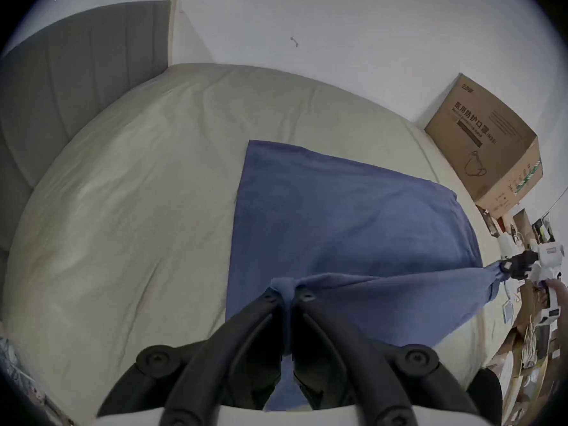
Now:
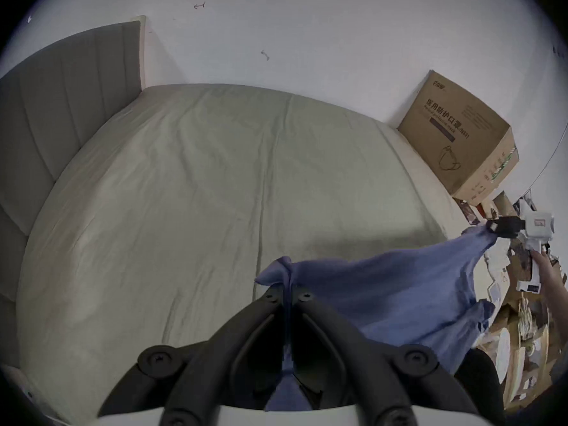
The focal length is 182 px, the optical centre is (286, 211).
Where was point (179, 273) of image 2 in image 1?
[174, 227]
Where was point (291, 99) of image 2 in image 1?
[318, 86]
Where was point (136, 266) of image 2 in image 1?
[130, 216]
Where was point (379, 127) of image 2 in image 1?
[405, 124]
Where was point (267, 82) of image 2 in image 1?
[295, 68]
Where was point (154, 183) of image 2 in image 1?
[168, 140]
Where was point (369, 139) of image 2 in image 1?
[395, 133]
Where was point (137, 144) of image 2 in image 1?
[157, 108]
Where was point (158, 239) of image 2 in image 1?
[159, 191]
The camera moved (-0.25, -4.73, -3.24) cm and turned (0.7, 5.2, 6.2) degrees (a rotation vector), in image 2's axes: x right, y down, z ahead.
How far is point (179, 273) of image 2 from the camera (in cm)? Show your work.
In image 1: (174, 227)
Lens distortion: too large to triangulate
Depth by eye ≈ 21.0 cm
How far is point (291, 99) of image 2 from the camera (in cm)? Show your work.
In image 1: (318, 86)
Lens distortion: too large to triangulate
Depth by eye ≈ 70.6 cm
